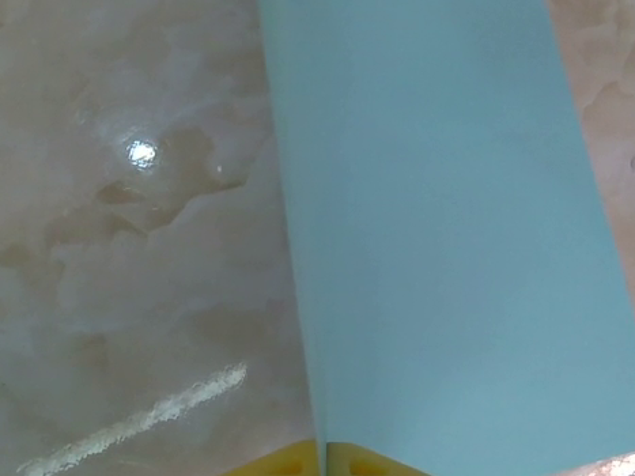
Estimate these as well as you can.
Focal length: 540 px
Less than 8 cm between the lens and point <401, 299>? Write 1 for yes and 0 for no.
0
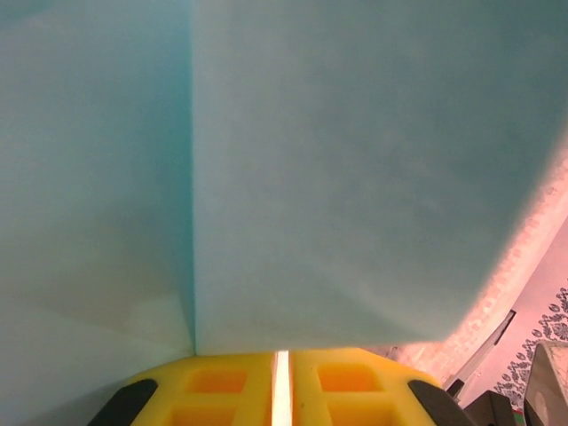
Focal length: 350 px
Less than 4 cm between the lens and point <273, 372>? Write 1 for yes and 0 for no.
0
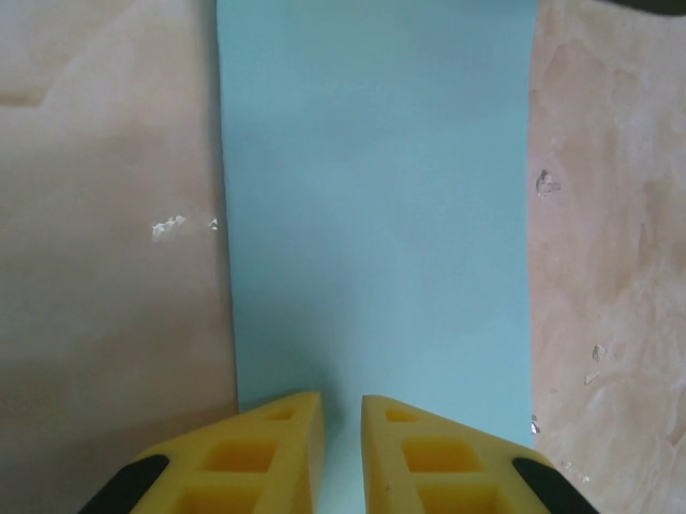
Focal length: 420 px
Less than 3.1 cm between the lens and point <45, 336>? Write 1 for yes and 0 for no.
0
